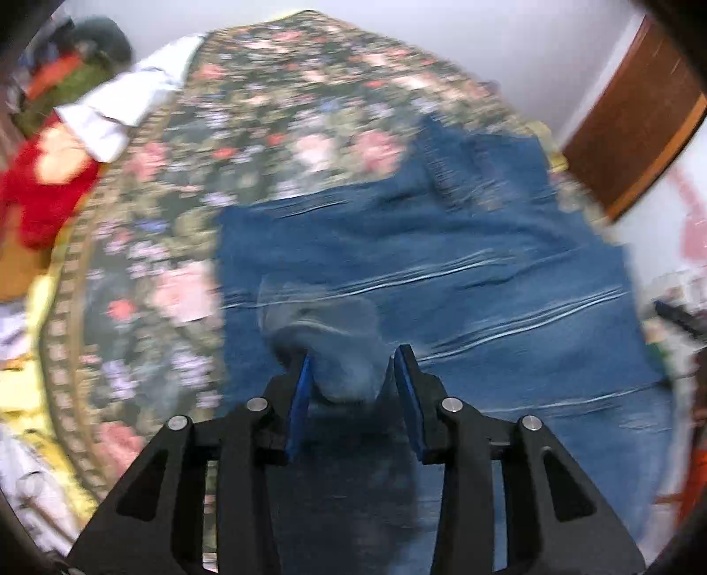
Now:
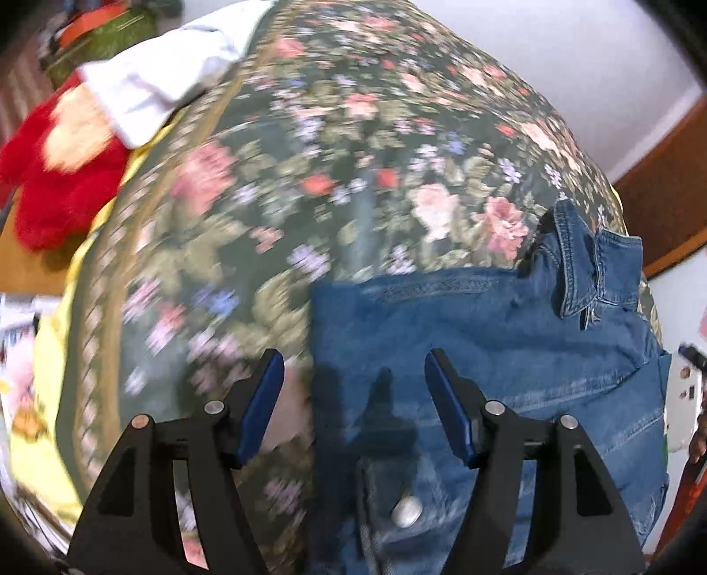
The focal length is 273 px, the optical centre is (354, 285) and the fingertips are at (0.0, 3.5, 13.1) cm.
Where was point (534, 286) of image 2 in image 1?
[398, 183]
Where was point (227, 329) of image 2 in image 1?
[159, 240]
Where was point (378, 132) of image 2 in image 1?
[269, 112]
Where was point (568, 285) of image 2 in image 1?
[436, 177]
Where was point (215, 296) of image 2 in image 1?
[153, 223]
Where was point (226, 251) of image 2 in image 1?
[161, 199]
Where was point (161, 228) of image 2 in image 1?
[120, 191]
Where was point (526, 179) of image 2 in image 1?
[395, 113]
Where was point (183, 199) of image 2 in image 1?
[135, 174]
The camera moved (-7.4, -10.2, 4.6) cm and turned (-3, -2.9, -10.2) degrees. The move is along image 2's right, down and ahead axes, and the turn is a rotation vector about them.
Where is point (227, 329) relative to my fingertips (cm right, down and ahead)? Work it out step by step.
Same point in image 1: (159, 240)
Lens distortion: too large to triangulate
Depth ≈ 14.5 cm
Right of the camera ≈ -7.4 cm
Down from the camera ≈ 2.6 cm
Offset = (right, down, depth) − fingertips = (-7.4, 2.6, 14.5) − (0.0, 3.5, 13.1) = (-7.4, -0.9, 1.4) cm
Is that point where the fingertips would close? no
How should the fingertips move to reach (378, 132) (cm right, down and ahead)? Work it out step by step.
Same point in image 1: (269, 112)
Lens distortion: too large to triangulate
Depth ≈ 22.2 cm
Right of the camera ≈ 2.2 cm
Down from the camera ≈ -14.0 cm
Offset = (right, down, depth) − fingertips = (2.2, -14.0, 22.2) − (0.0, 3.5, 13.1) = (2.2, -17.5, 9.1) cm
Is that point where the fingertips would close? no
